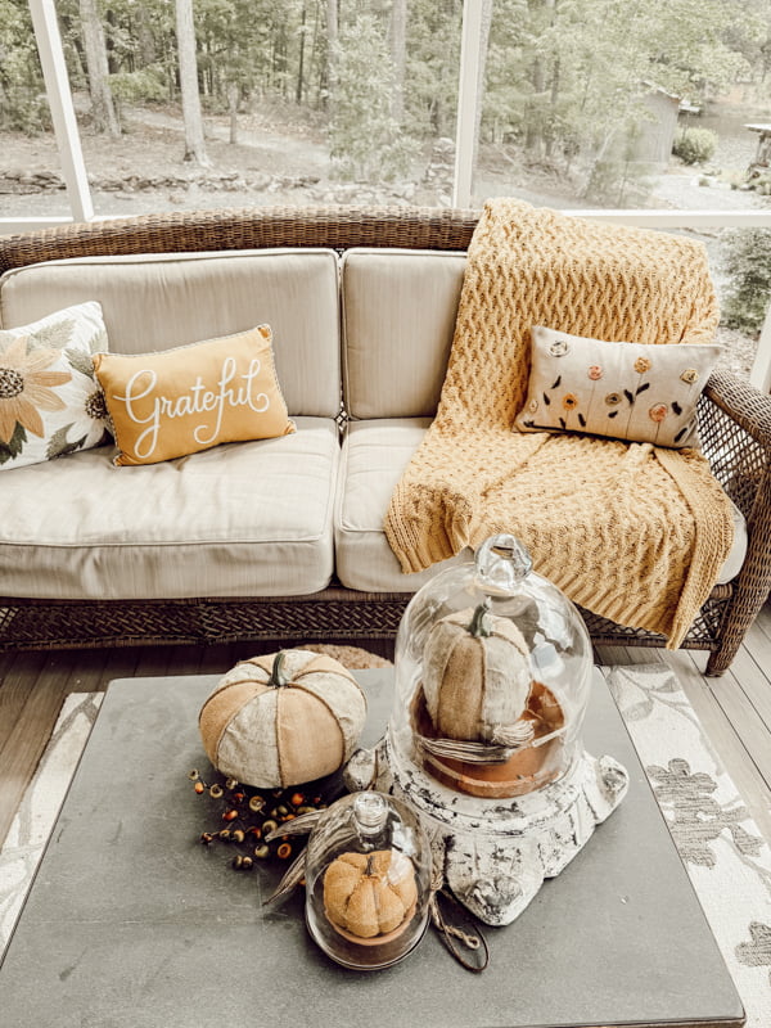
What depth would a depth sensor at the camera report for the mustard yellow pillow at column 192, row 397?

It's 2.17 meters away.

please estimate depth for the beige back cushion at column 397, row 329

Looks like 2.35 meters.

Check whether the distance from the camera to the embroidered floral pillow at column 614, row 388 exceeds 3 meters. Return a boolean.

false

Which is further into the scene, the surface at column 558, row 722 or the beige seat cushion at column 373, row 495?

That's the beige seat cushion at column 373, row 495.

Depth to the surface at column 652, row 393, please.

Roughly 2.17 meters from the viewpoint.

